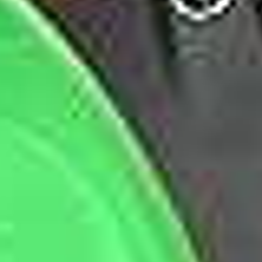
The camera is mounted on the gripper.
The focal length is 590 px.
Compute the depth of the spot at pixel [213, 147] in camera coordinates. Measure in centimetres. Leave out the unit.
46.5
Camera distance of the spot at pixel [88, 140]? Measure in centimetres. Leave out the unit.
13.9
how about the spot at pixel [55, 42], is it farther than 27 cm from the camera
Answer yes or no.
No.
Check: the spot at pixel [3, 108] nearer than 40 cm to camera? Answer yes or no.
Yes.
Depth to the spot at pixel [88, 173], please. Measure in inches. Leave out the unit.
6.3
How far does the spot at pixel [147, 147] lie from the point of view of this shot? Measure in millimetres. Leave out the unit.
503
